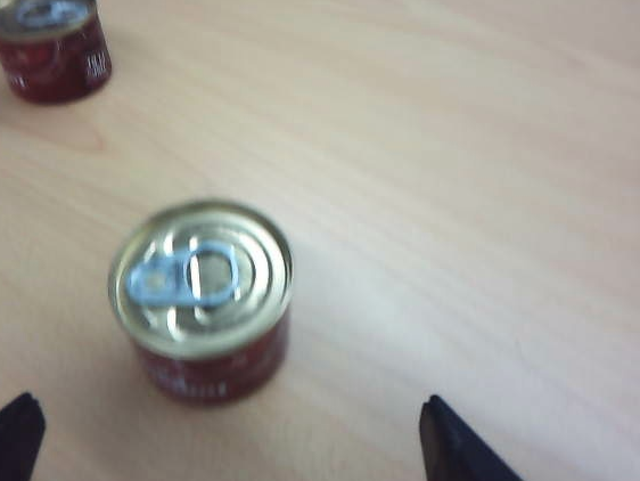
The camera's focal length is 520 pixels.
[request] alignment move for the can at pixel (x=41, y=25) in cm? Answer in JSON. Positive means right and down.
[reply] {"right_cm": -10.7, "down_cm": -2.9}
[request] how far forward along the tool axis is the can at pixel (x=41, y=25) relative to the finger tips
Report lengths in cm. Answer in JSON.
[reply] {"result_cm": 18.9}
